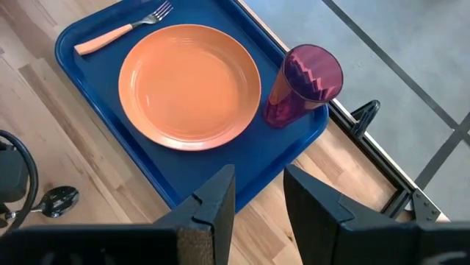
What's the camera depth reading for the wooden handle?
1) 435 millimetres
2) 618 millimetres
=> 1)
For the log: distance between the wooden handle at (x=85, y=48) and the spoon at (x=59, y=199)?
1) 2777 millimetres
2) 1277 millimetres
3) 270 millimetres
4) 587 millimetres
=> 3)
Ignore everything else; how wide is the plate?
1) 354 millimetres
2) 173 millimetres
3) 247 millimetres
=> 3)
